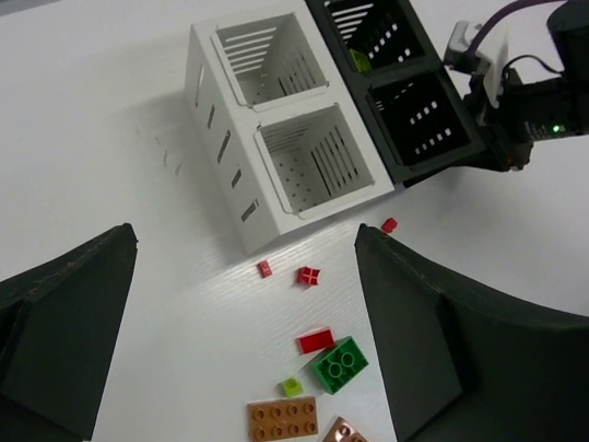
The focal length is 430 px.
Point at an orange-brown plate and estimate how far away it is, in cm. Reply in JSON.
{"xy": [284, 418], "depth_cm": 39.4}
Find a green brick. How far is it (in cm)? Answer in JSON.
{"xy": [343, 362], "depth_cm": 41.8}
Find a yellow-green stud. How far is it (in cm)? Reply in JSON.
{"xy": [291, 388], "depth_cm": 40.6}
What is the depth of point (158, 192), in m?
0.436
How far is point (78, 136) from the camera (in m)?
0.433
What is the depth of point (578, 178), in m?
0.574
